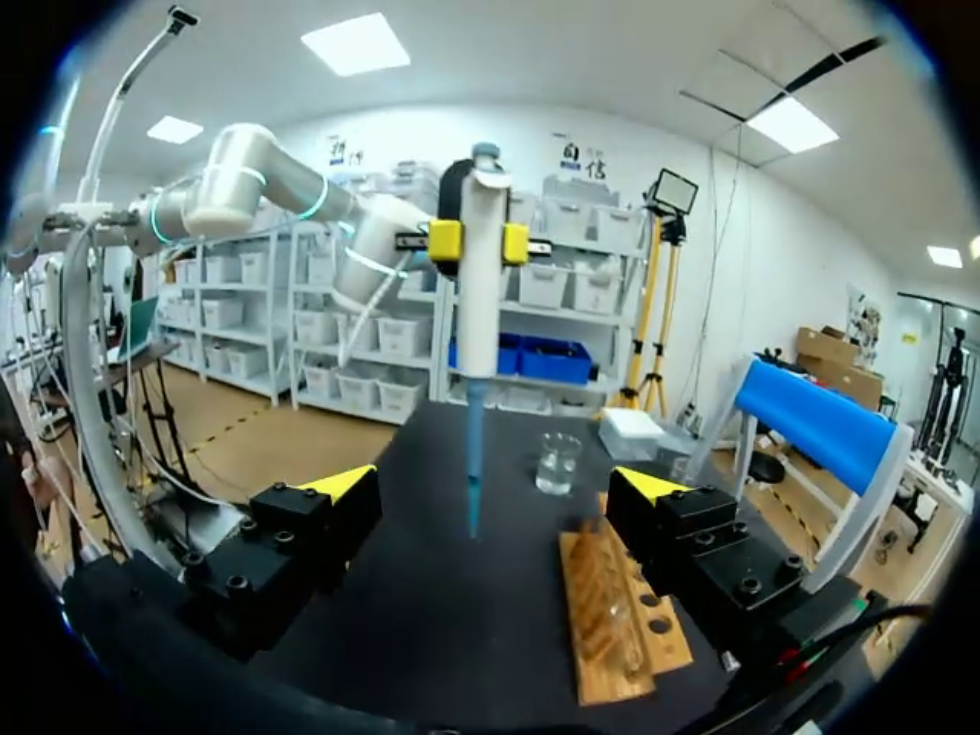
1. Depth of the white box at <542, 282> from the viewer (m)? Round it.
1.7 metres
2. Would a 0.3 metres slot accommodate the white box at <542, 282> widthwise? (Y/N)
Y
